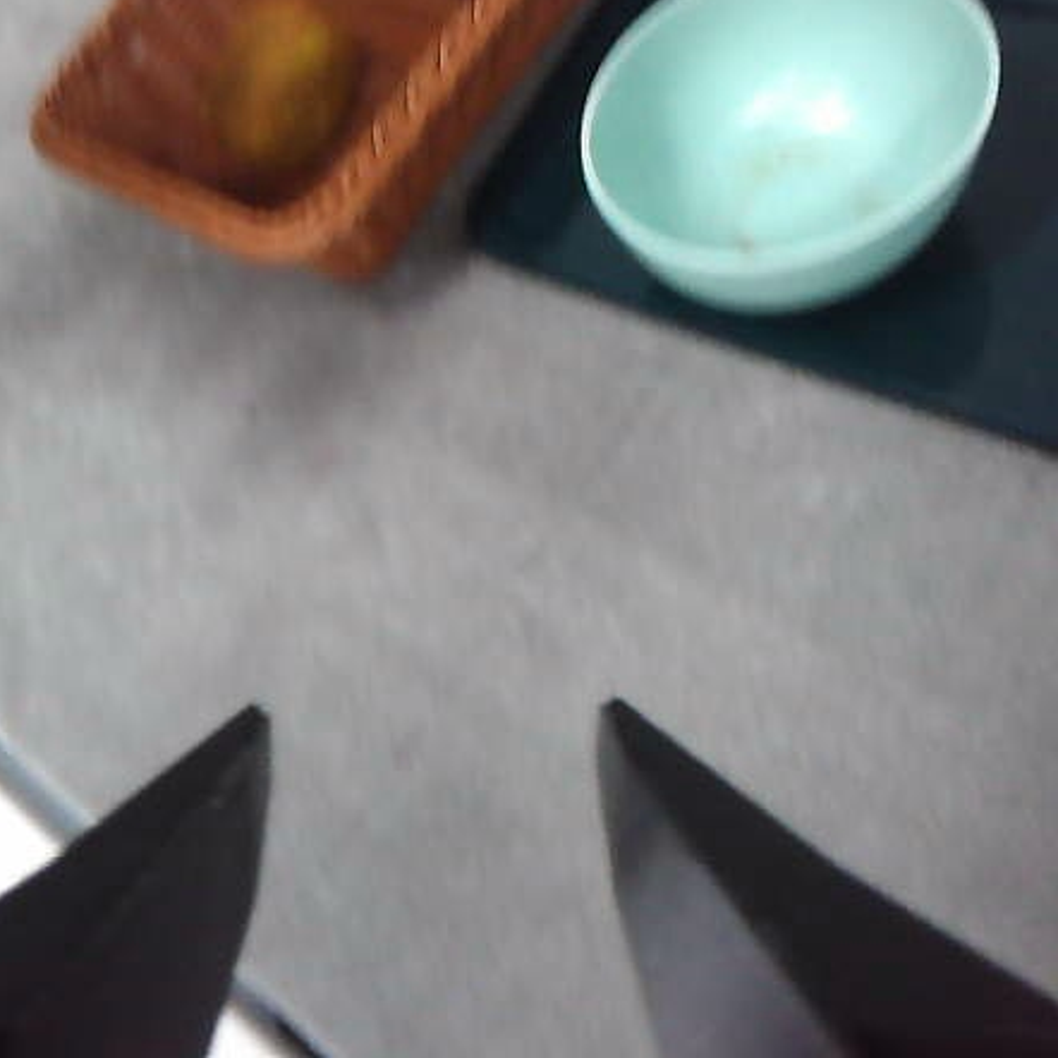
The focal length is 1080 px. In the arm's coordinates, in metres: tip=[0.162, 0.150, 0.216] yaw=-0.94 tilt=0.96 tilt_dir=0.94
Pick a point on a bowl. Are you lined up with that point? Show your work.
Bowl: at (788, 120)
Going straight down, the gripper lands at: (733, 950)
Gap right in the picture ≈ 0.058 m
Gap up in the picture ≈ 0.268 m
Picture right, in the arm's axes = (cos(yaw), sin(yaw)) = (cos(-0.94), sin(-0.94)) = (0.590, -0.808)
Picture up, in the arm's axes = (-sin(yaw), cos(yaw)) = (0.808, 0.590)
Move = gap right × picture right + gap up × picture up = 0.058 × (0.590, -0.808) + 0.268 × (0.808, 0.590) = (0.251, 0.111) m
New position = tip + move = (0.162, 0.150) + (0.251, 0.111) = (0.413, 0.261) m
Length of the move = √(0.251² + 0.111²) = 0.274 m
Lined up (within 0.02 m)? 0.274 ≥ 0.02, so no
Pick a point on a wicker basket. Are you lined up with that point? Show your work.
Wicker basket: at (365, 171)
Going straight down, the gripper lands at: (733, 950)
Gap right in the picture ≈ -0.081 m
Gap up in the picture ≈ 0.246 m
Picture right, in the arm's axes = (cos(yaw), sin(yaw)) = (cos(-0.94), sin(-0.94)) = (0.590, -0.808)
Picture up, in the arm's axes = (-sin(yaw), cos(yaw)) = (0.808, 0.590)
Move = gap right × picture right + gap up × picture up = -0.081 × (0.590, -0.808) + 0.246 × (0.808, 0.590) = (0.151, 0.211) m
New position = tip + move = (0.162, 0.150) + (0.151, 0.211) = (0.313, 0.361) m
Length of the move = √(0.151² + 0.211²) = 0.259 m
Lined up (within 0.02 m)? 0.259 ≥ 0.02, so no
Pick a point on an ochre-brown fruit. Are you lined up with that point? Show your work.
Ochre-brown fruit: at (278, 75)
Going straight down, the gripper lands at: (733, 950)
Gap right in the picture ≈ -0.124 m
Gap up in the picture ≈ 0.321 m
Picture right, in the arm's axes = (cos(yaw), sin(yaw)) = (cos(-0.94), sin(-0.94)) = (0.590, -0.808)
Picture up, in the arm's axes = (-sin(yaw), cos(yaw)) = (0.808, 0.590)
Move = gap right × picture right + gap up × picture up = -0.124 × (0.590, -0.808) + 0.321 × (0.808, 0.590) = (0.186, 0.290) m
New position = tip + move = (0.162, 0.150) + (0.186, 0.290) = (0.348, 0.440) m
Length of the move = √(0.186² + 0.290²) = 0.345 m
Lined up (within 0.02 m)? 0.345 ≥ 0.02, so no
